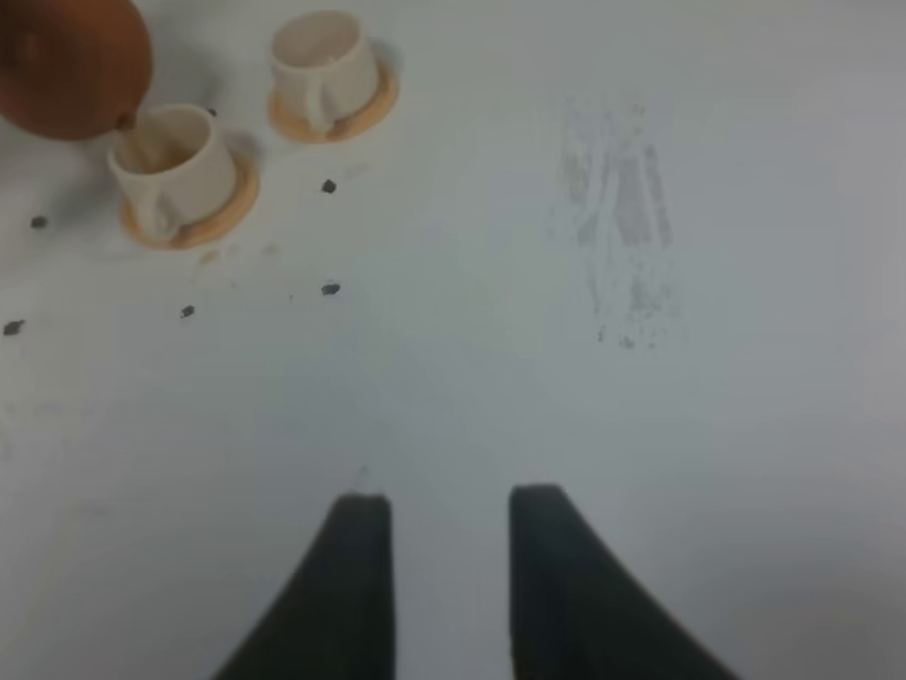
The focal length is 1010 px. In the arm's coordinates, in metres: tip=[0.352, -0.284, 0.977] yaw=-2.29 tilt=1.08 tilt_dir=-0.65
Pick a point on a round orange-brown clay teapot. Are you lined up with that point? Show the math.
Round orange-brown clay teapot: pixel (61, 47)
Where the gripper would land if it went straight down: below the picture
Error right in the picture ≈ -0.178 m
Error up in the picture ≈ 0.324 m
Picture right, in the arm's axes = (cos(yaw), sin(yaw)) = (cos(-2.29), sin(-2.29)) = (-0.659, -0.752)
Picture up, in the arm's axes = (-sin(yaw), cos(yaw)) = (0.752, -0.659)
Move = error right * picture right + error up * picture up = -0.178 * (-0.659, -0.752) + 0.324 * (0.752, -0.659) = (0.361, -0.080) m
New position = tip + move = (0.352, -0.284) + (0.361, -0.080) = (0.713, -0.364) m
Distance to move = sqrt(0.361^2 + (-0.080)^2) = 0.370 m
Lined up (within 0.02 m)? 0.370 >= 0.02, so no
